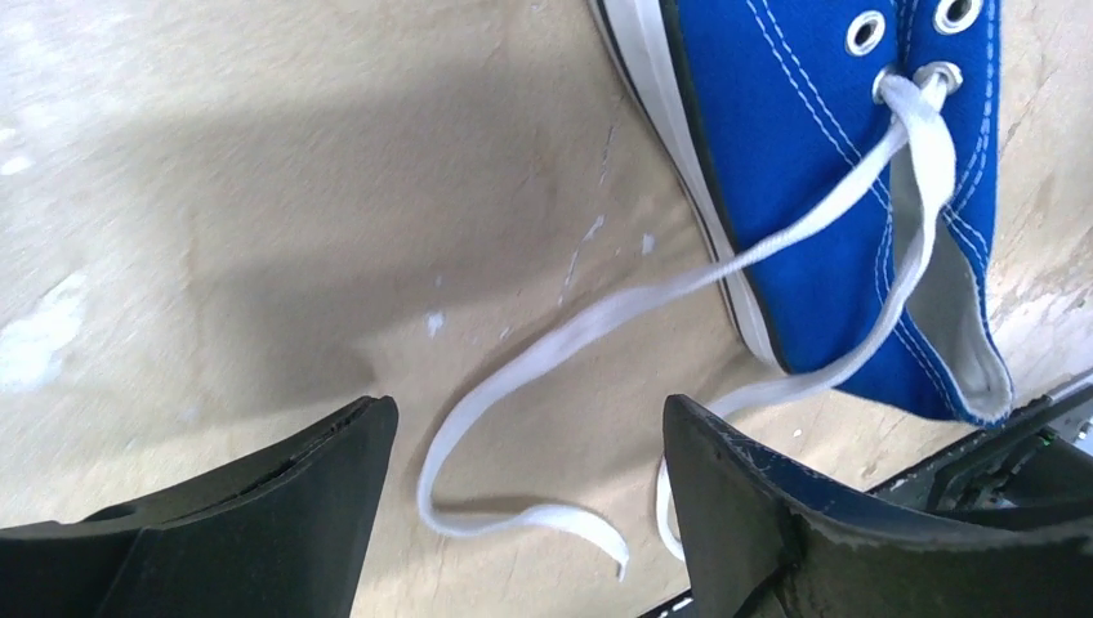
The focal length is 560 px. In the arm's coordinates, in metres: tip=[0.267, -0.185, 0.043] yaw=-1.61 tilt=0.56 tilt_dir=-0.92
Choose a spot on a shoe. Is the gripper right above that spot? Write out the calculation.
Shoe: pixel (780, 102)
Where the gripper would land: (488, 355)
Error right in the picture ≈ 0.062 m
Error up in the picture ≈ 0.075 m
Picture right, in the arm's axes = (cos(yaw), sin(yaw)) = (cos(-1.61), sin(-1.61)) = (-0.039, -0.999)
Picture up, in the arm's axes = (-sin(yaw), cos(yaw)) = (0.999, -0.039)
Move = error right * picture right + error up * picture up = 0.062 * (-0.039, -0.999) + 0.075 * (0.999, -0.039) = (0.073, -0.065) m
Target = tip + move = (0.267, -0.185) + (0.073, -0.065) = (0.340, -0.250) m
Length of the move = sqrt(0.073^2 + (-0.065)^2) = 0.098 m
Lined up (within 0.02 m)? 0.098 >= 0.02, so no
